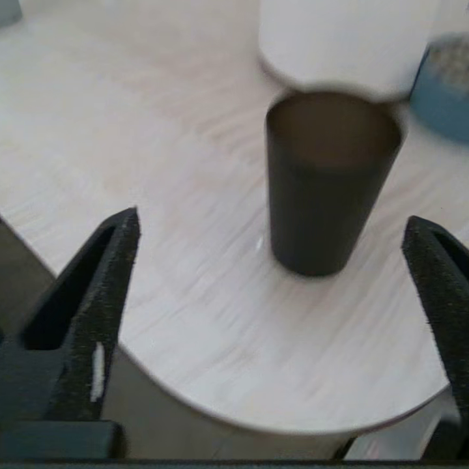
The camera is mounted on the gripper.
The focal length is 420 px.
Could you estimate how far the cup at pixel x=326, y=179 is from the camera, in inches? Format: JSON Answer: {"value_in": 8.7}
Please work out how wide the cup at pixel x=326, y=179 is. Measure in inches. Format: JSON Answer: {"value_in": 2.7}
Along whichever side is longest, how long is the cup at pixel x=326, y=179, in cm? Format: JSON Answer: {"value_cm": 12.2}
